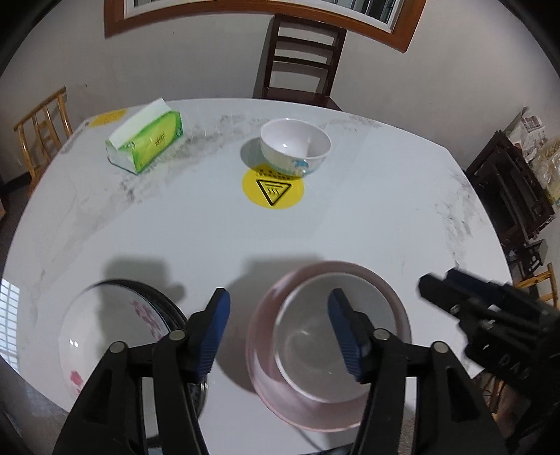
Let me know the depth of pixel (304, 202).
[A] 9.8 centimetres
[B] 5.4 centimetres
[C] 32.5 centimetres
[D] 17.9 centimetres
C

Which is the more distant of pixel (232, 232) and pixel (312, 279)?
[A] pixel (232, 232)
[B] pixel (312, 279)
A

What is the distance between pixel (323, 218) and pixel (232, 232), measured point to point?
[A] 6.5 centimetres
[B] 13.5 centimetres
B

